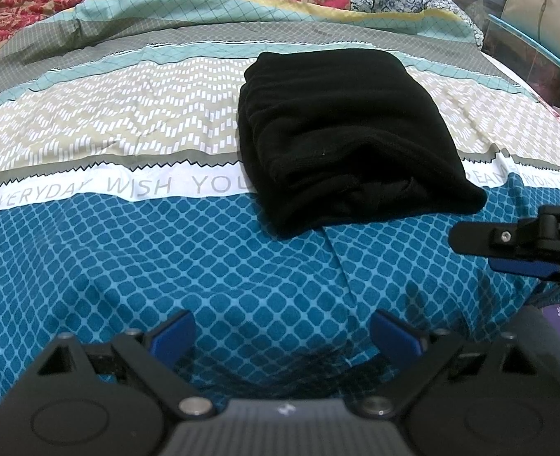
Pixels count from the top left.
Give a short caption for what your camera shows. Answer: A folded black garment rests on a patterned bedspread in front of a robot gripper.
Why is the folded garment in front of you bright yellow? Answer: It isn't yellow; the folded garment is black.
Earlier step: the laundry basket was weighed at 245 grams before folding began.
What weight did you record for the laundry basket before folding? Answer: 245 grams
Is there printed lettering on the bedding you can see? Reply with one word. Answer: Yes
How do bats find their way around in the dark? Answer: Most bats use echolocation, making calls and listening for the echoes.
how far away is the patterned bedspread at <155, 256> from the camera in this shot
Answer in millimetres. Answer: 203 mm
